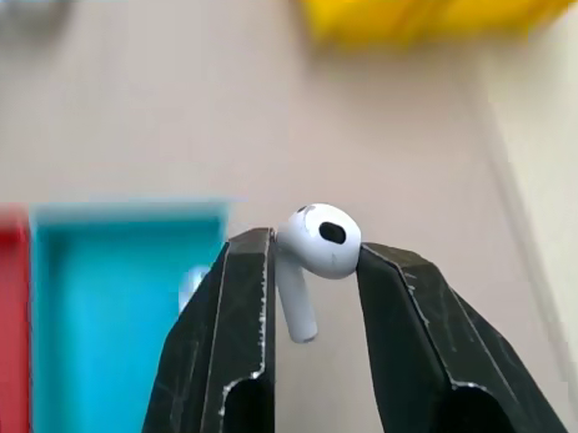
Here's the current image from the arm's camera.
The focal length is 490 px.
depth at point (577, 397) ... 26.0 centimetres
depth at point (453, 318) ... 7.0 centimetres
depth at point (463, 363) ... 6.4 centimetres
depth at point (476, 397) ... 6.1 centimetres
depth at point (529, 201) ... 29.4 centimetres
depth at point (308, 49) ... 27.5 centimetres
